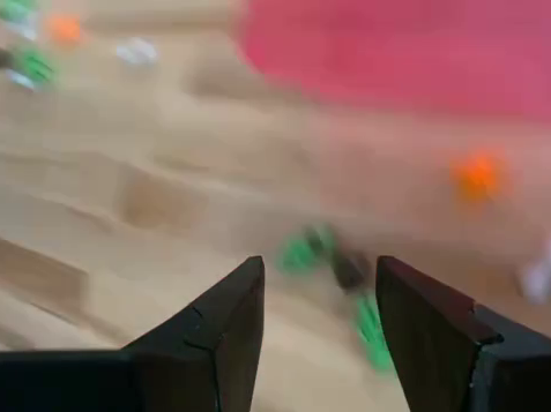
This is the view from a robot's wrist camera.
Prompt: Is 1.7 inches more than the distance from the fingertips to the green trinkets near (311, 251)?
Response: No

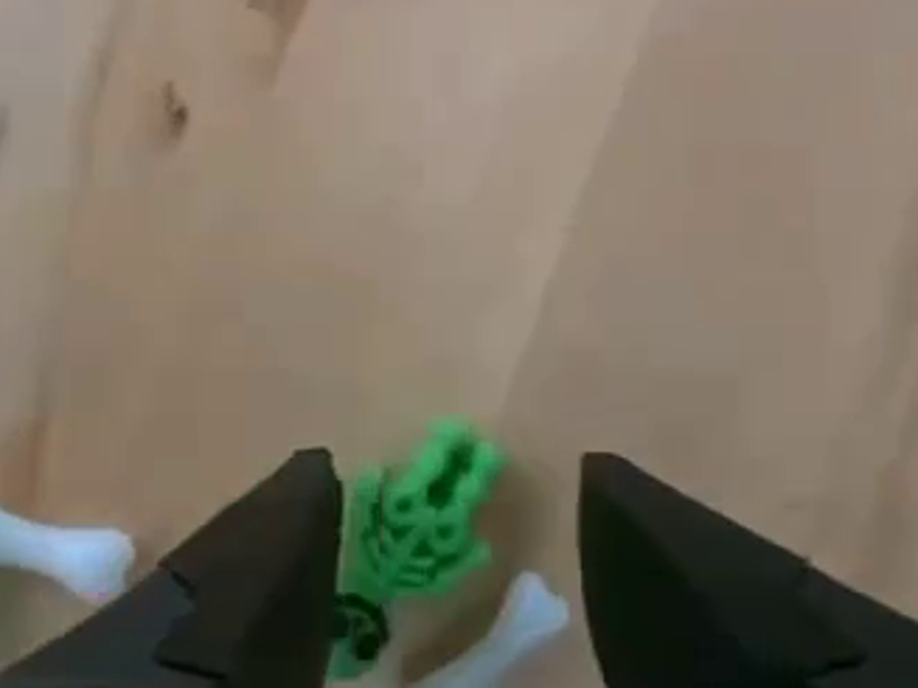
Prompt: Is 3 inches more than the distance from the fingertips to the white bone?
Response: Yes

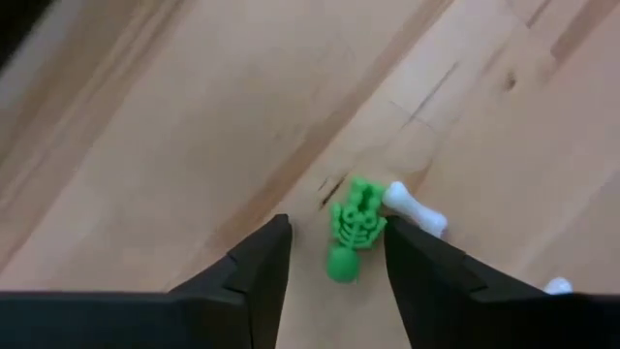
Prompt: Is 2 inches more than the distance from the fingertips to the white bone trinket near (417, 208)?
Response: Yes

